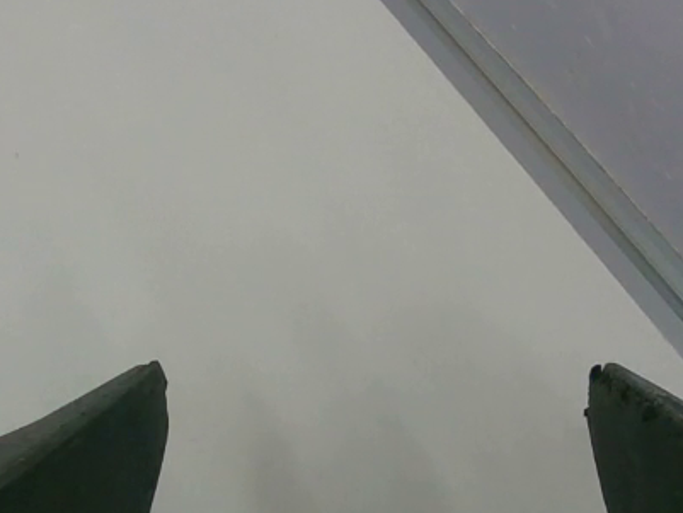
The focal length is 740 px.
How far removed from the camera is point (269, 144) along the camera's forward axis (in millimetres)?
305

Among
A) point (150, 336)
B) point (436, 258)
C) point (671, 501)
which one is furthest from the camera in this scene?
point (436, 258)

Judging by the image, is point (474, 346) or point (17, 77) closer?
point (474, 346)

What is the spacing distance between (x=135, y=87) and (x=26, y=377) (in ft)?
0.45

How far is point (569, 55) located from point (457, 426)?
0.23 m

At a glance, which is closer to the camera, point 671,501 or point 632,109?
point 671,501

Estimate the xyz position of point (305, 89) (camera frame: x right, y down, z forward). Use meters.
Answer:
(-0.015, -0.073, 0.328)

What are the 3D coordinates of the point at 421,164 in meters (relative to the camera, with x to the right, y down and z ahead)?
(0.034, -0.038, 0.311)

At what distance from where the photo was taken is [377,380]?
246mm

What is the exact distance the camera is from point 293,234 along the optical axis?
0.28 m

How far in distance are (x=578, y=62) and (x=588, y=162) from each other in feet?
0.22

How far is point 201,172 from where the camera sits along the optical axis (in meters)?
0.29

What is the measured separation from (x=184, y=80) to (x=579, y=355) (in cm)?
19.7

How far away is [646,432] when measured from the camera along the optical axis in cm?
11.2

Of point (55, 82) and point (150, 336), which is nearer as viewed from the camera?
point (150, 336)

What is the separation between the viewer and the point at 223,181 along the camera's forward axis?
0.29 meters

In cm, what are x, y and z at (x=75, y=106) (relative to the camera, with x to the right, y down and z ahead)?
(-10.5, -5.9, 30.2)

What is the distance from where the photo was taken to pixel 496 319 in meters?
0.27

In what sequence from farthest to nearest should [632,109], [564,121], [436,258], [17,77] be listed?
[564,121] > [632,109] > [17,77] > [436,258]

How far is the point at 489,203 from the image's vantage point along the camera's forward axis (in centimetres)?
30.3

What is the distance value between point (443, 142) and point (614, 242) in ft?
0.28

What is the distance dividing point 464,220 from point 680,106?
0.416 feet

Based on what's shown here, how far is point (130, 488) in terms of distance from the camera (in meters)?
0.13
